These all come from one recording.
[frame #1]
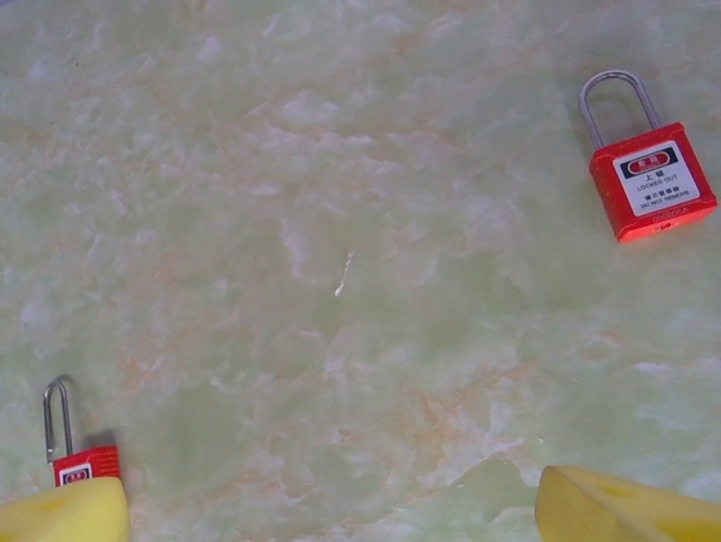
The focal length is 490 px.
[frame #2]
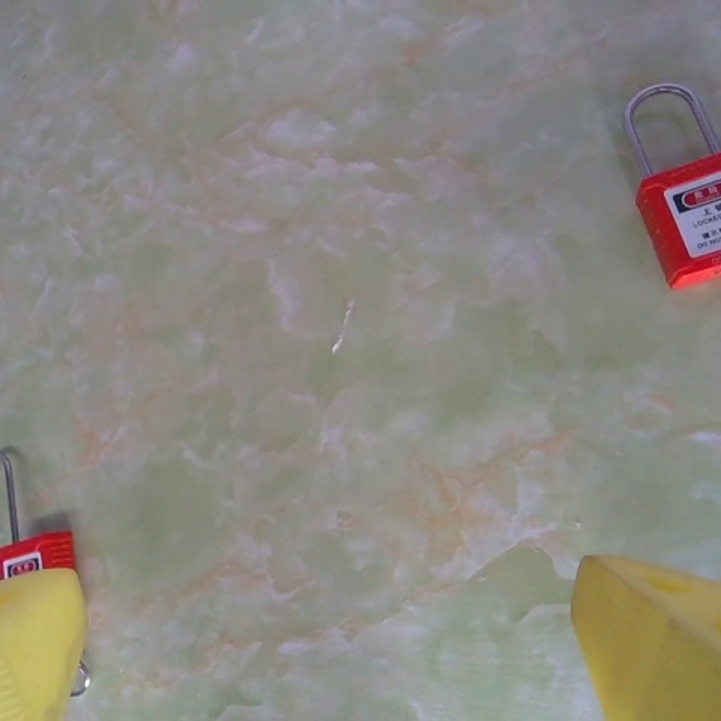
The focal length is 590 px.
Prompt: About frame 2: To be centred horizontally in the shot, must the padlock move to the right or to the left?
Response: left

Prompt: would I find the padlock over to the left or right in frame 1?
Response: right

